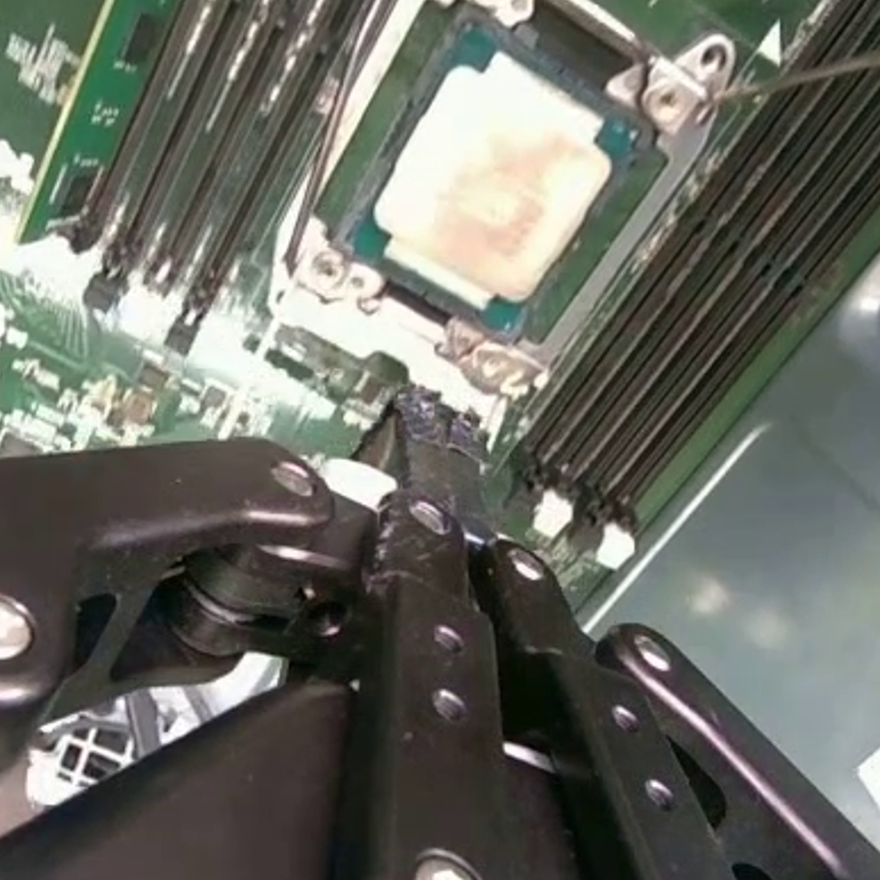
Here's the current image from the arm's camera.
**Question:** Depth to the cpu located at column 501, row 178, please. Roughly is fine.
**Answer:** Roughly 8 inches

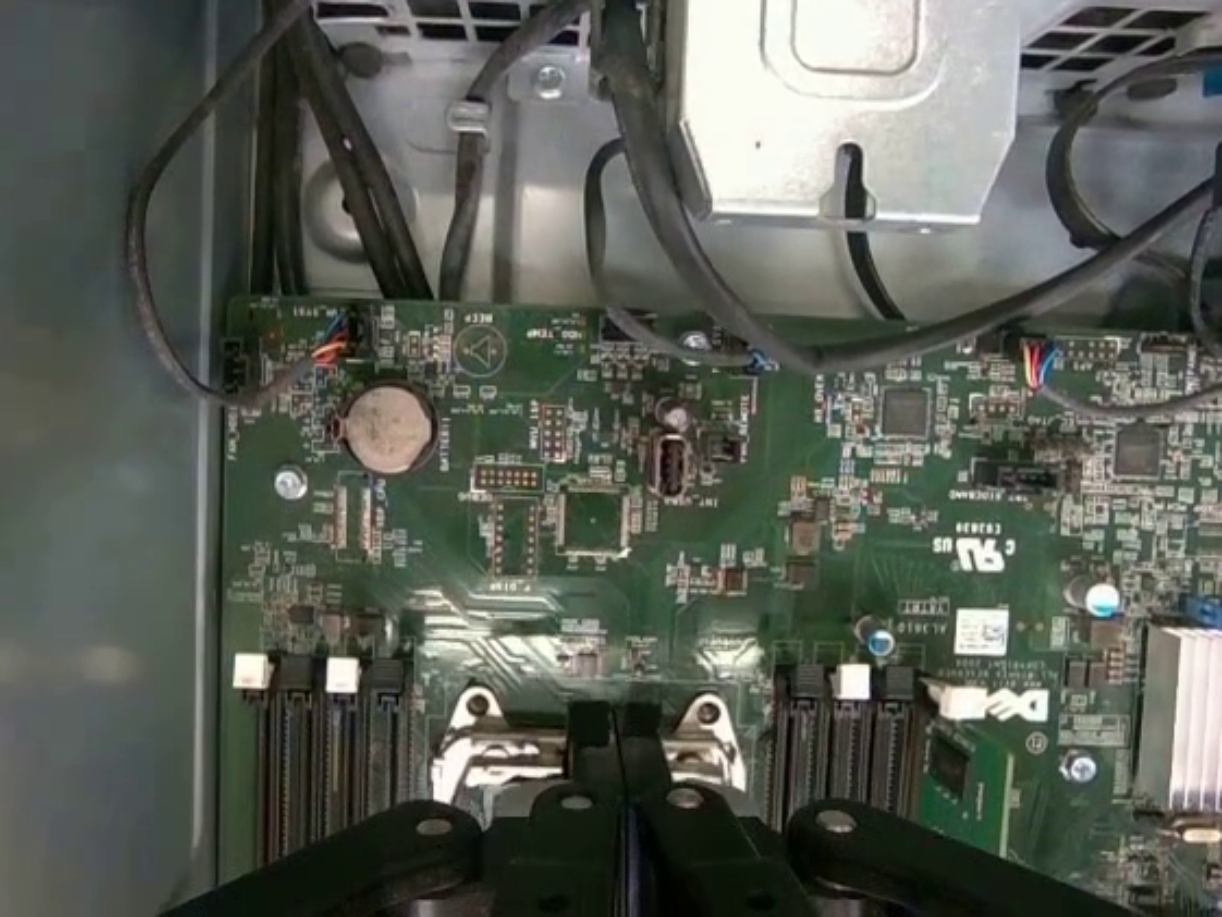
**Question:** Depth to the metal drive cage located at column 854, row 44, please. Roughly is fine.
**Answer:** Roughly 5 inches

